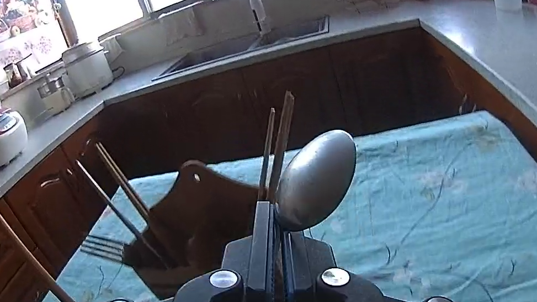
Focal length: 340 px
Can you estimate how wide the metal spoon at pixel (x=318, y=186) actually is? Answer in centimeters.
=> around 2.1 cm
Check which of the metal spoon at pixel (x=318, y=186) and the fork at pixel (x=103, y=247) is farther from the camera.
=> the fork
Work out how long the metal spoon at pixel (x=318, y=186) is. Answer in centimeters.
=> around 3.6 cm
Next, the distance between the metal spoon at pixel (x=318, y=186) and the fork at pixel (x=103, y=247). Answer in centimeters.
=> around 55.8 cm
